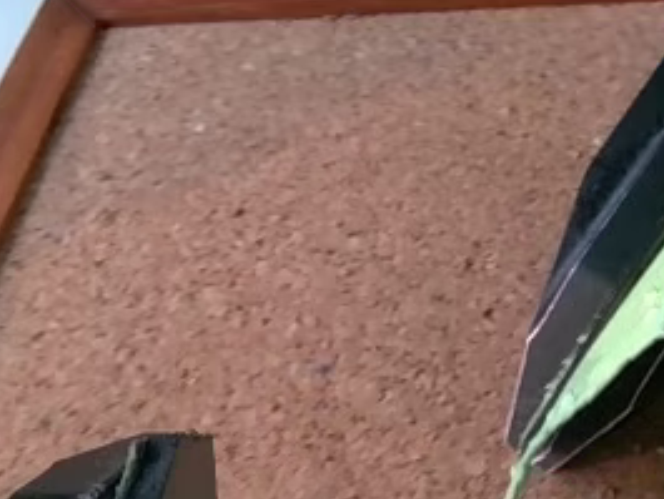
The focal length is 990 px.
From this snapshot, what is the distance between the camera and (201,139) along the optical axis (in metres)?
0.219

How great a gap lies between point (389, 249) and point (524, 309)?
0.029 metres

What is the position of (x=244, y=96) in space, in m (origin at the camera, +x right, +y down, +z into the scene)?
(-0.020, -0.033, 0.227)

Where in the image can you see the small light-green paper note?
(637,327)

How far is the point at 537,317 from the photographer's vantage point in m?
0.147

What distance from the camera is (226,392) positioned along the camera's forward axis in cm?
16.9

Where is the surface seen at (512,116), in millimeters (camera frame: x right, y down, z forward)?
(37, -27, 209)

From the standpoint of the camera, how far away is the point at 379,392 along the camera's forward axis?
0.540 feet

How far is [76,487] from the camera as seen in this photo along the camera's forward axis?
0.078 metres

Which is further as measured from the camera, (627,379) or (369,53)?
(369,53)

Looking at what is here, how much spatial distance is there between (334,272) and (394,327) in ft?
0.059

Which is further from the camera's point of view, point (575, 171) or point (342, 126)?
point (342, 126)

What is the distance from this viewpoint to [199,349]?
0.581 ft

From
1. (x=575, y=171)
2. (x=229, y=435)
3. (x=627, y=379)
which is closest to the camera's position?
(x=627, y=379)

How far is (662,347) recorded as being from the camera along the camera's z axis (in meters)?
0.138

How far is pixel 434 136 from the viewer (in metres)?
0.208

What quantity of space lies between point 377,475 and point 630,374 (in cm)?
4.2

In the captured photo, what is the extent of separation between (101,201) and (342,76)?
2.36 inches
